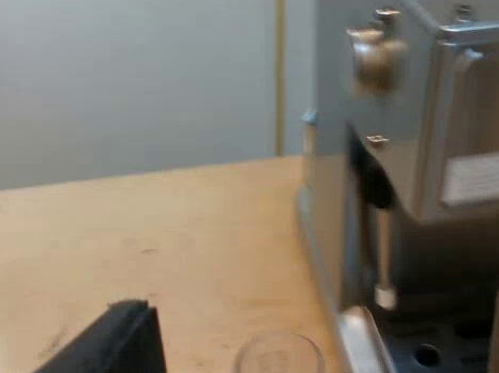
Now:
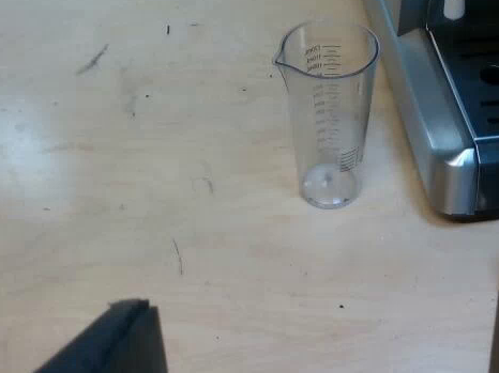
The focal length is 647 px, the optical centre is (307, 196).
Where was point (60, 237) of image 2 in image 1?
out of view
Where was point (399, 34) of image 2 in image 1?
[341, 311]
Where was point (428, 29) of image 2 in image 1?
[367, 308]
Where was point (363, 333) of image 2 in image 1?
out of view
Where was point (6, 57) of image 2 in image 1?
out of view
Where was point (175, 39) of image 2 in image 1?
hidden
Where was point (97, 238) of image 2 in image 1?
out of view
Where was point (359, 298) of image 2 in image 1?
out of view
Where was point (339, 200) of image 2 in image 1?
out of view
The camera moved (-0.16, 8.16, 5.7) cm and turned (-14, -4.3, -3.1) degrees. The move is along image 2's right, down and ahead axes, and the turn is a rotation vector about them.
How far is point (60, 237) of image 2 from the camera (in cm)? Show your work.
Same point in image 1: out of view, so can't triangulate
Estimated depth ≈ 40.9 cm
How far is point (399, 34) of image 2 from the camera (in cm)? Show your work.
Same point in image 1: (341, 311)
Lens distortion: small
Corrected for the turn = (341, 311) rotated by (14, 4.3, 3.1) degrees = (387, 155)
Parallax in y = 155 - 34 = 121 px
Pixels from centre = 155 - 196 = -41 px
Depth = (focal length * move down - pixels from centre * move ahead) / parallax = (647 * 8.16 - (-41) * 5.7) / 121 = (5279.52 - (-233.7)) / 121 = 5513.22 / 121 = 45.6 cm
